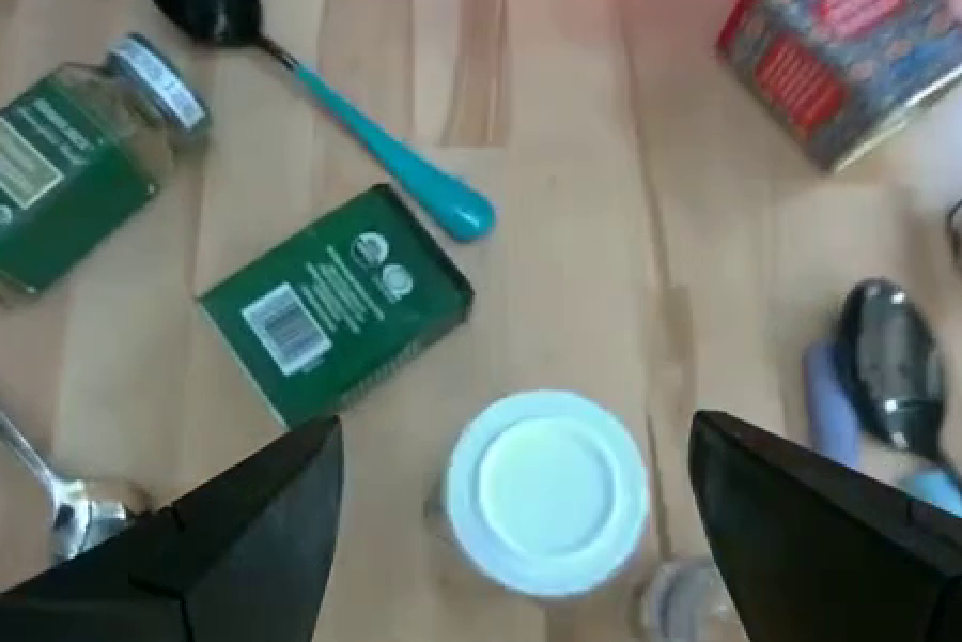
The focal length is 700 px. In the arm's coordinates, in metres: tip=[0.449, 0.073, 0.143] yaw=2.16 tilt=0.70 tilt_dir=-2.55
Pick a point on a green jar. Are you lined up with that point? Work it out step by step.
Green jar: at (56, 157)
Going straight down, the gripper lands at: (517, 490)
Error right in the image ≈ -0.154 m
Error up in the image ≈ 0.119 m
Image right, in the arm's axes = (cos(yaw), sin(yaw)) = (cos(2.16), sin(2.16)) = (-0.556, 0.831)
Image up, in the arm's axes = (-sin(yaw), cos(yaw)) = (-0.831, -0.556)
Move = error right × image right + error up × image up = -0.154 × (-0.556, 0.831) + 0.119 × (-0.831, -0.556) = (-0.013, -0.194) m
Target = tip + move = (0.449, 0.073) + (-0.013, -0.194) = (0.436, -0.121) m
Length of the move = √((-0.013)² + (-0.194)²) = 0.194 m
Lined up (within 0.02 m)? 0.194 ≥ 0.02, so no
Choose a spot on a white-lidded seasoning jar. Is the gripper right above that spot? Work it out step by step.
White-lidded seasoning jar: at (548, 486)
Going straight down, the gripper lands at: (517, 490)
Error right in the image ≈ 0.006 m
Error up in the image ≈ 0.001 m
Image right, in the arm's axes = (cos(yaw), sin(yaw)) = (cos(2.16), sin(2.16)) = (-0.556, 0.831)
Image up, in the arm's axes = (-sin(yaw), cos(yaw)) = (-0.831, -0.556)
Move = error right × image right + error up × image up = 0.006 × (-0.556, 0.831) + 0.001 × (-0.831, -0.556) = (-0.004, 0.004) m
Target = tip + move = (0.449, 0.073) + (-0.004, 0.004) = (0.445, 0.077) m
Length of the move = √((-0.004)² + 0.004²) = 0.006 m
Lined up (within 0.02 m)? 0.006 < 0.02, so yes
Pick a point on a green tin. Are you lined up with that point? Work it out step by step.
Green tin: at (338, 302)
Going straight down, the gripper lands at: (517, 490)
Error right in the image ≈ -0.056 m
Error up in the image ≈ 0.072 m
Image right, in the arm's axes = (cos(yaw), sin(yaw)) = (cos(2.16), sin(2.16)) = (-0.556, 0.831)
Image up, in the arm's axes = (-sin(yaw), cos(yaw)) = (-0.831, -0.556)
Move = error right × image right + error up × image up = -0.056 × (-0.556, 0.831) + 0.072 × (-0.831, -0.556) = (-0.029, -0.087) m
Target = tip + move = (0.449, 0.073) + (-0.029, -0.087) = (0.420, -0.014) m
Length of the move = √((-0.029)² + (-0.087)²) = 0.092 m
Lined up (within 0.02 m)? 0.092 ≥ 0.02, so no
